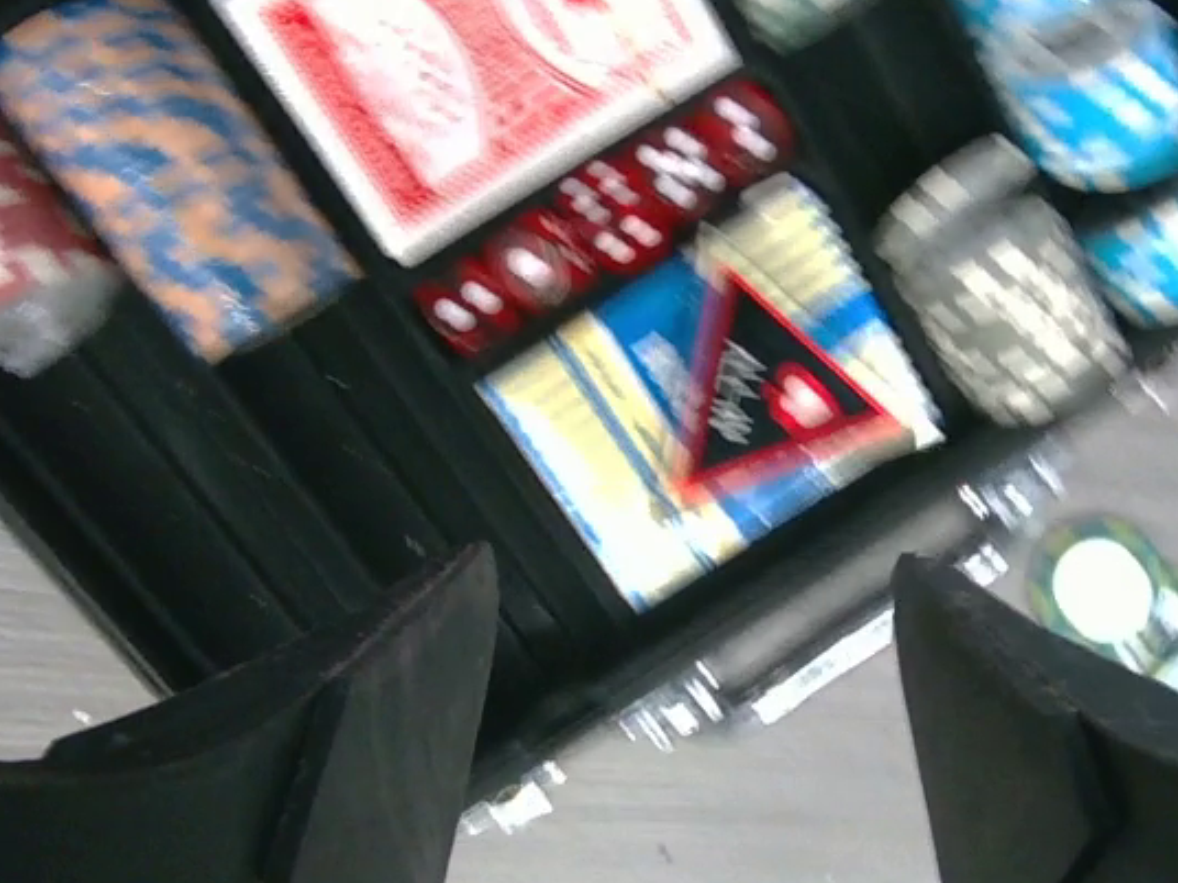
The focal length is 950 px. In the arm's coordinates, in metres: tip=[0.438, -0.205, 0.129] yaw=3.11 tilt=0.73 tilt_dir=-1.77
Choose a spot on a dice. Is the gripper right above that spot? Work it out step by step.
Dice: at (743, 126)
Going straight down, the gripper lands at: (643, 478)
Error right in the image ≈ 0.024 m
Error up in the image ≈ 0.082 m
Image right, in the arm's axes = (cos(yaw), sin(yaw)) = (cos(3.11), sin(3.11)) = (-1.000, 0.032)
Image up, in the arm's axes = (-sin(yaw), cos(yaw)) = (-0.032, -1.000)
Move = error right × image right + error up × image up = 0.024 × (-1.000, 0.032) + 0.082 × (-0.032, -1.000) = (-0.027, -0.081) m
New position = tip + move = (0.438, -0.205) + (-0.027, -0.081) = (0.411, -0.286) m
Distance to move = √((-0.027)² + (-0.081)²) = 0.085 m
Lined up (within 0.02 m)? 0.085 ≥ 0.02, so no
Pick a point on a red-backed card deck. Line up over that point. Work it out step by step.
Red-backed card deck: at (464, 49)
Going straight down, the gripper lands at: (643, 478)
Error right in the image ≈ -0.038 m
Error up in the image ≈ 0.096 m
Image right, in the arm's axes = (cos(yaw), sin(yaw)) = (cos(3.11), sin(3.11)) = (-1.000, 0.032)
Image up, in the arm's axes = (-sin(yaw), cos(yaw)) = (-0.032, -1.000)
Move = error right × image right + error up × image up = -0.038 × (-1.000, 0.032) + 0.096 × (-0.032, -1.000) = (0.035, -0.097) m
New position = tip + move = (0.438, -0.205) + (0.035, -0.097) = (0.473, -0.302) m
Distance to move = √(0.035² + (-0.097)²) = 0.103 m
Lined up to begin with (within 0.02 m)? 0.103 ≥ 0.02, so no
